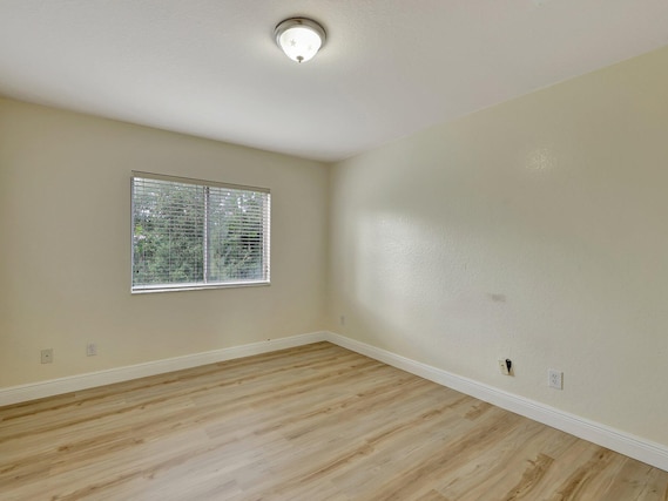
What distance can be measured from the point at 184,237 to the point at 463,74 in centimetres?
283

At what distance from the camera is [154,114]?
9.05 ft

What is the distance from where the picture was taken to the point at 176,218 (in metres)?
3.24

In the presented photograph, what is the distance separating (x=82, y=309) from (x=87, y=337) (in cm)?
25

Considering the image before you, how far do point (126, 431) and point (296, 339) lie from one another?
7.18 ft

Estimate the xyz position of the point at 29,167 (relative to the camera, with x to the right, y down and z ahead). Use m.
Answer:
(-2.46, -0.68, 2.52)

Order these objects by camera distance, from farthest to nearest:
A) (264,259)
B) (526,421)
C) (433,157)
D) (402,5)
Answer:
1. (264,259)
2. (433,157)
3. (526,421)
4. (402,5)

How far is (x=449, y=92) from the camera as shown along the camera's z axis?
97.3 inches

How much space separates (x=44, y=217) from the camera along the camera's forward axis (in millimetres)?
2575

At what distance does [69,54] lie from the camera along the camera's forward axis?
1882 millimetres

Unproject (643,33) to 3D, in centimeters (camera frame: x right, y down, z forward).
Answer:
(166, -117, 183)

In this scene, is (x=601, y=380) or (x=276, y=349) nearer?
(x=601, y=380)

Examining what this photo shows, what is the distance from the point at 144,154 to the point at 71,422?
7.53 ft

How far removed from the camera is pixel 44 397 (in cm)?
257

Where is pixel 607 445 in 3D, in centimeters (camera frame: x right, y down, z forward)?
(173, 124, 215)

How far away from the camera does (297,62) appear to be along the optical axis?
6.65 ft

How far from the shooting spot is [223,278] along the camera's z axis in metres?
3.60

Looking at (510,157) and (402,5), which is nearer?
(402,5)

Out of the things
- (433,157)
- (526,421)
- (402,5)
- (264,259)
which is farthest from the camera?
(264,259)

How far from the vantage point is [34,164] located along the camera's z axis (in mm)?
2534

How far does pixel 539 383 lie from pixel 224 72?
3.12 metres

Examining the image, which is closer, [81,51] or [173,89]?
[81,51]

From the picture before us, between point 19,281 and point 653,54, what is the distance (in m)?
4.63
